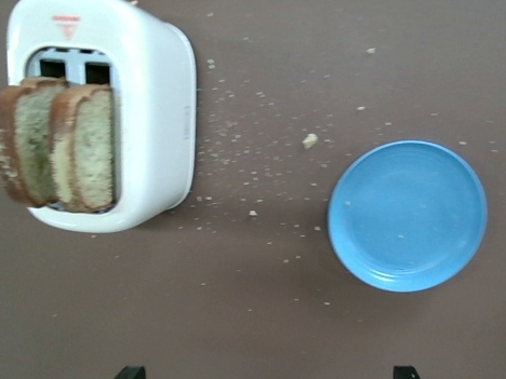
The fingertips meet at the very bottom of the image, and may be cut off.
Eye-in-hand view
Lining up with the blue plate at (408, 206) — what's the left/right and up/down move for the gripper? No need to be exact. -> 0.15 m right, then 0.04 m up
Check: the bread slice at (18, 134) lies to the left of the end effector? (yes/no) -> Yes
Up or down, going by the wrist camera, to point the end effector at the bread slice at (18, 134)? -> Up
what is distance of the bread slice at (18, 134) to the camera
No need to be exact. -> 0.33 m
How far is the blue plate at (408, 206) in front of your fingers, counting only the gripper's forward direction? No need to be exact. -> 0.39 m
